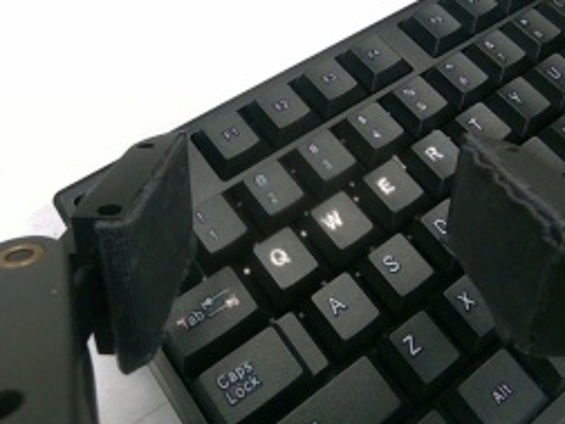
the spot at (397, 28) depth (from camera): 17.0 cm
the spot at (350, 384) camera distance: 11.4 cm
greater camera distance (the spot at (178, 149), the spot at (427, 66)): the spot at (427, 66)
